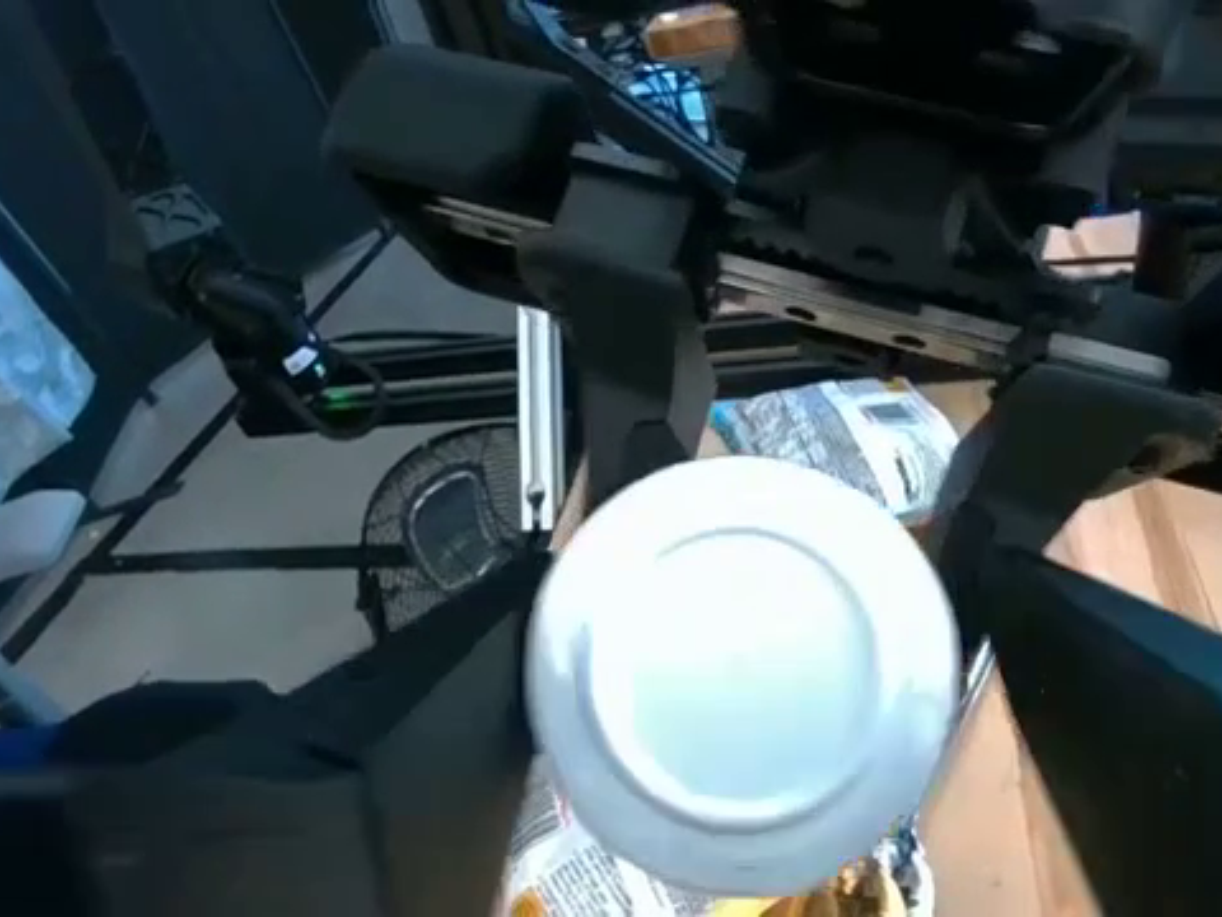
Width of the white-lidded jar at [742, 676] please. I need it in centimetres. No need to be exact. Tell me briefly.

The white-lidded jar at [742, 676] is approximately 4 centimetres in width.

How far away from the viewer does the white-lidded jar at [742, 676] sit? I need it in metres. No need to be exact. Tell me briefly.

In this image, the depth of the white-lidded jar at [742, 676] is roughly 0.08 metres.

